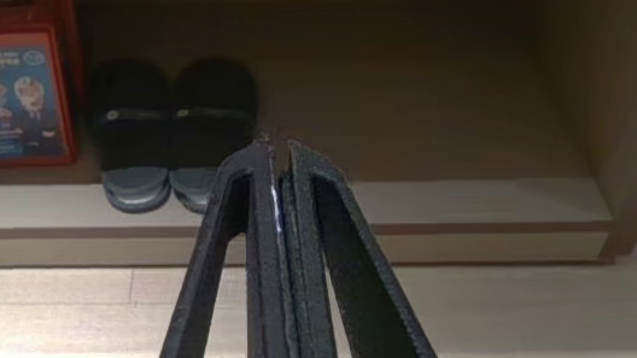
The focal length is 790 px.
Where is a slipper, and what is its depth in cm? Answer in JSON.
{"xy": [128, 83], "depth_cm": 105.8}
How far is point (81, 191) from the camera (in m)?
0.96
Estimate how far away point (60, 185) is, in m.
0.97
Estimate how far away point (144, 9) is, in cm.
126.1
